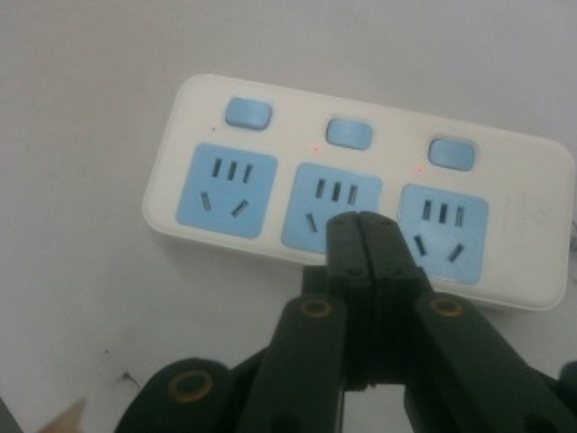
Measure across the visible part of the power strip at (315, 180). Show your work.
True size: about 16.4 cm
Endpoints: (160, 149), (568, 232)
Apparent size = sqrt((568 - 160)^2 + (232 - 149)^2) = 416 px
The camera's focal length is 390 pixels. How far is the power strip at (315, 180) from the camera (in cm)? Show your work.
Distance from the camera = focal length * true size / apparent size = 390 * 16.4 / 416 = 15.4 cm
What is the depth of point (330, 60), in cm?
19.9
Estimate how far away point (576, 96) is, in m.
0.196
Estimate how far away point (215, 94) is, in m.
0.163
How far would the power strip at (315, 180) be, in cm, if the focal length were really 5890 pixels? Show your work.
Distance from the camera = focal length * true size / apparent size = 5890 * 16.4 / 416 = 232.2 cm
